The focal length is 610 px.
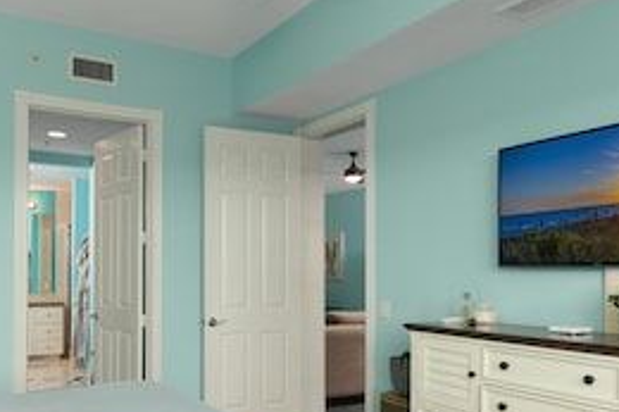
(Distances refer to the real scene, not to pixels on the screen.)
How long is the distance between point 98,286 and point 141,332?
2.95ft

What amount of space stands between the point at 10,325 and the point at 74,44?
1888mm

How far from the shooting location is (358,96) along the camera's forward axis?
13.9 feet

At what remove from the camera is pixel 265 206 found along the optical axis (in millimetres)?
4574

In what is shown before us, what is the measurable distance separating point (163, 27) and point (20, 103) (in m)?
1.05

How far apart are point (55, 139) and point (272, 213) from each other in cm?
266

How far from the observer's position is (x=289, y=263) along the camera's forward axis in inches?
182

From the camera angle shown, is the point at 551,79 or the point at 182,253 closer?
the point at 551,79

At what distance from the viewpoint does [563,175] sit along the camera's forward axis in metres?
2.94

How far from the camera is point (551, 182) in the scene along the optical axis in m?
2.98

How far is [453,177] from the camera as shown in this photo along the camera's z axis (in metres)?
3.55

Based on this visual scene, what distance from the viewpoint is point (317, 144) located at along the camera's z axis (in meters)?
4.85

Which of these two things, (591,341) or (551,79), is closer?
(591,341)

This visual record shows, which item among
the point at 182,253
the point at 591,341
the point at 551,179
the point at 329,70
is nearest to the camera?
the point at 591,341

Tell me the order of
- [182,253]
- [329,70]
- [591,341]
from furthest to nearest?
1. [182,253]
2. [329,70]
3. [591,341]

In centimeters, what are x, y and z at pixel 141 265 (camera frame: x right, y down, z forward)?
(-119, 43, 416)

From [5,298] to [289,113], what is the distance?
238 cm

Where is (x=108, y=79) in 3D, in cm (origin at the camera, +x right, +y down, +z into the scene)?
(-139, -84, 417)

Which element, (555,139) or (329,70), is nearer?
(555,139)

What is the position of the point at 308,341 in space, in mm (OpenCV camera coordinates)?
(-31, 1067, 4665)

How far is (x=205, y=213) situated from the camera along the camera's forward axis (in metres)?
4.31

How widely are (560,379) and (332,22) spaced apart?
7.33 feet

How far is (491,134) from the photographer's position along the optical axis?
3.36 m
